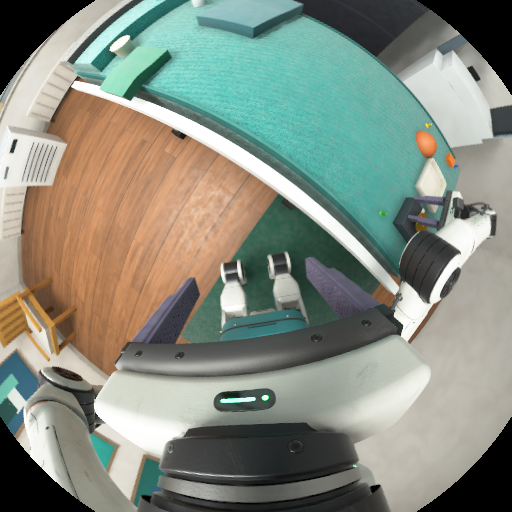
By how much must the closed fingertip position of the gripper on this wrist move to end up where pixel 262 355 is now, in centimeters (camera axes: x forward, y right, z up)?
(-14.4, 0.8, -1.3)

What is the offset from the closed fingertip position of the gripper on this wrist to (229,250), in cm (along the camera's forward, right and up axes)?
(115.8, -19.4, 6.6)

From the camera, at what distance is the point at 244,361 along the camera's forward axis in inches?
2.38

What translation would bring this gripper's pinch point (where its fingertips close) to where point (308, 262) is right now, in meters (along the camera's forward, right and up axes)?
(-0.016, 0.062, 0.018)

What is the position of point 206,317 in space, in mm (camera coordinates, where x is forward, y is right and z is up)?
(1484, -431, -535)

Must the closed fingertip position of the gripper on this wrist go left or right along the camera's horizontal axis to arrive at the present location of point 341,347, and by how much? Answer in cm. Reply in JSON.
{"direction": "right", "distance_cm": 3.8}

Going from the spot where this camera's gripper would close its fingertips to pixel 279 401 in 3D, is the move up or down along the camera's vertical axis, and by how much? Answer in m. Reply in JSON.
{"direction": "down", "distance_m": 0.017}

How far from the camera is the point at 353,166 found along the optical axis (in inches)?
17.14

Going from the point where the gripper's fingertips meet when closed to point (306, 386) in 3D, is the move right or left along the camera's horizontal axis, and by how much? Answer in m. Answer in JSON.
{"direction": "right", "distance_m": 0.021}

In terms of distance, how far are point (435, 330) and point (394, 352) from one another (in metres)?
3.104

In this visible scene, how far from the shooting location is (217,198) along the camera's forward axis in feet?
4.141

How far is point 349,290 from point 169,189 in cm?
143.1

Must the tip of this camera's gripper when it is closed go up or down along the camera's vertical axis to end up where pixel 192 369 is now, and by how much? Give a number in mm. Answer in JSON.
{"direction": "down", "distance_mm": 19}

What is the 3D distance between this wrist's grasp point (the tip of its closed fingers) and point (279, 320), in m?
0.332

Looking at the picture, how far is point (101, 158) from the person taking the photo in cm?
108.8

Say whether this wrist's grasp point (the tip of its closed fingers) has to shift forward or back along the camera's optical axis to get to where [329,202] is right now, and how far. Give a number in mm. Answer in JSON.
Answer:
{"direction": "forward", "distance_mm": 318}

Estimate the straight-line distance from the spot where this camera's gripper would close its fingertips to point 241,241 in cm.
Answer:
115.6

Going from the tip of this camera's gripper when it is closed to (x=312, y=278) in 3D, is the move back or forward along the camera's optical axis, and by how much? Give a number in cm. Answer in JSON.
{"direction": "back", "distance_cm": 2.3}

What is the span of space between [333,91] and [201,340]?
6.330ft

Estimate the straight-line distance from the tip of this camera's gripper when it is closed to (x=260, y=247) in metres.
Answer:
1.142
